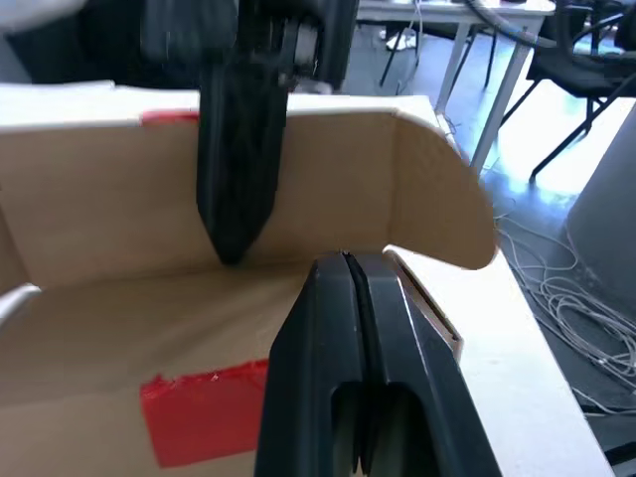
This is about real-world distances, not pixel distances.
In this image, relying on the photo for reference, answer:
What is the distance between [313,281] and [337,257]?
1.3 centimetres

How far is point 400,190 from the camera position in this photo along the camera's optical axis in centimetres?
18.4

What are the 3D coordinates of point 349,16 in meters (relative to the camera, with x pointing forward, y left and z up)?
(0.133, -0.011, 0.077)

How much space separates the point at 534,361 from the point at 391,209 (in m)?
0.140

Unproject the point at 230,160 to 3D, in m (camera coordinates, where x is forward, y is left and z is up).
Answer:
(0.156, 0.035, 0.032)

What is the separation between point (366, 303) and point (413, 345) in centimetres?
1.1

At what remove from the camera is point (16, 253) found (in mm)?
186

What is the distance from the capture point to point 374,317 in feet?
0.212

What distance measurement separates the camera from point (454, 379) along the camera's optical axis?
6.0 cm

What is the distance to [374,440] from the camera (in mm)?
62

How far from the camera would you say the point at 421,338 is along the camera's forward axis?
0.208 ft

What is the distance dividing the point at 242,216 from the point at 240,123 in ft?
0.131

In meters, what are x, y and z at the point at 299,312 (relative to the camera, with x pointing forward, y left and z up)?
(0.071, 0.003, -0.013)

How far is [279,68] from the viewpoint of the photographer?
139 millimetres

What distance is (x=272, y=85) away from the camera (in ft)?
0.473

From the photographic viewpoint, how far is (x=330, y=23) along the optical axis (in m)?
0.130
